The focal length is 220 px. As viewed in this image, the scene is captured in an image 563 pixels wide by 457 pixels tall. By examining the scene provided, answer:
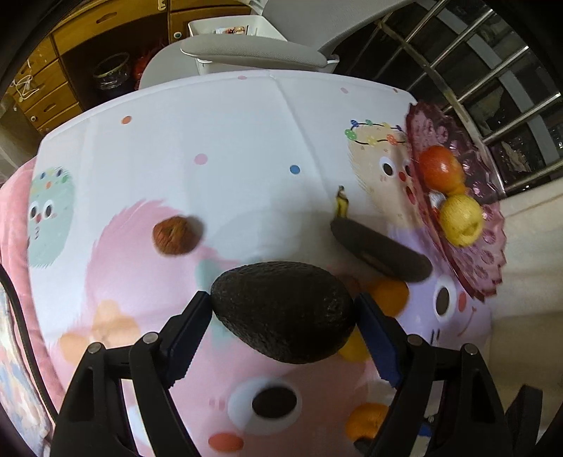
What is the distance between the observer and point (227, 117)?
199 mm

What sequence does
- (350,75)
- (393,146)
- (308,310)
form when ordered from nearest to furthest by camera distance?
(308,310) → (393,146) → (350,75)

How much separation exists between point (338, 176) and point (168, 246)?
17.6 cm

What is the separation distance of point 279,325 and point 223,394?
120mm

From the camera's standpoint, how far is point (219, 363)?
0.498 ft

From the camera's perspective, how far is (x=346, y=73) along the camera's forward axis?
1.969ft

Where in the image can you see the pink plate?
(489, 246)

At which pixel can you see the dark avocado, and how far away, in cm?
(282, 311), 9.2 cm

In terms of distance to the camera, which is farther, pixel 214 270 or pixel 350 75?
pixel 350 75

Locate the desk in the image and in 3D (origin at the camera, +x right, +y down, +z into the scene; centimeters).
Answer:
(211, 141), at (-6.7, -9.5, 18.9)

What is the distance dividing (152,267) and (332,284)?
139 millimetres

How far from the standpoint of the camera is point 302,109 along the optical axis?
22.6cm

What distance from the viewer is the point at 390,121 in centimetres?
27.0

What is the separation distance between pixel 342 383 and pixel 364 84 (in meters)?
0.426

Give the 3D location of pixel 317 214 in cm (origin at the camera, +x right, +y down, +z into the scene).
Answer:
(3.5, -2.3, 20.1)

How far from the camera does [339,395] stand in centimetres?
16.9

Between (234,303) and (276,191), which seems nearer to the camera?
(234,303)

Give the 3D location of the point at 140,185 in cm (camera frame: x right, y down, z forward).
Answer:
(-12.7, -4.9, 16.3)

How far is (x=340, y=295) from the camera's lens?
0.102m

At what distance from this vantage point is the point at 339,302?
0.099m
